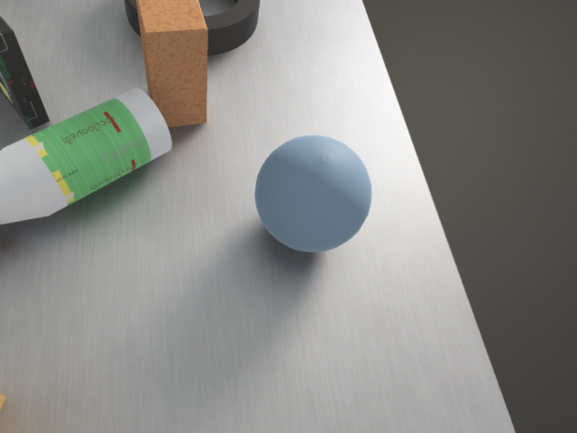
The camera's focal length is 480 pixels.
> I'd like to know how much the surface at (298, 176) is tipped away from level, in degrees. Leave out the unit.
30
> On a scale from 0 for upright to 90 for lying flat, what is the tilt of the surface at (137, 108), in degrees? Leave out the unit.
78
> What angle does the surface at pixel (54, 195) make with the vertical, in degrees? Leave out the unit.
16
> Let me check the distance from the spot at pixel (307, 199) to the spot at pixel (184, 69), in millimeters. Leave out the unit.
115
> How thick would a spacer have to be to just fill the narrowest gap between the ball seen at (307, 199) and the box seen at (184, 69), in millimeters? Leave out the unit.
66
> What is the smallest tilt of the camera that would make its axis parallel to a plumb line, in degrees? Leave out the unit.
32
